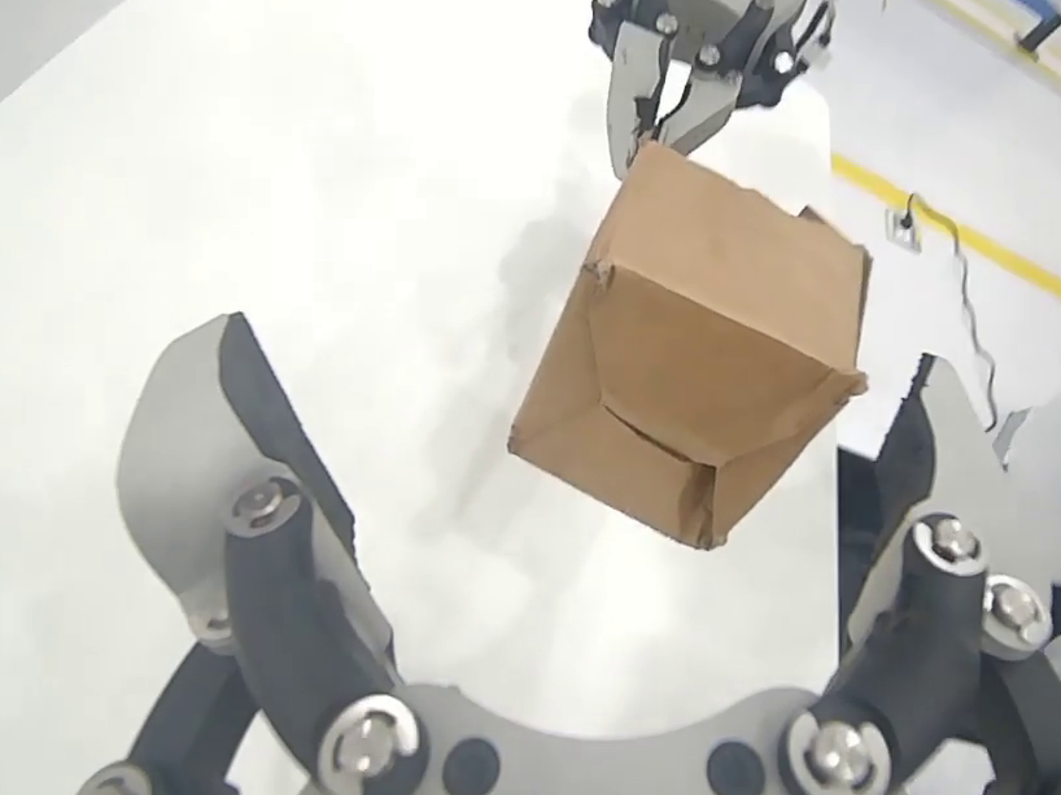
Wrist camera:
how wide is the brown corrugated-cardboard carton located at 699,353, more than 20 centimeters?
No.
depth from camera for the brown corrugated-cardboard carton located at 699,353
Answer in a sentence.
That's 15.9 centimeters.
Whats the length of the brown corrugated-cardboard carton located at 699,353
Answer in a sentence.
It measures roughly 10.9 centimeters.
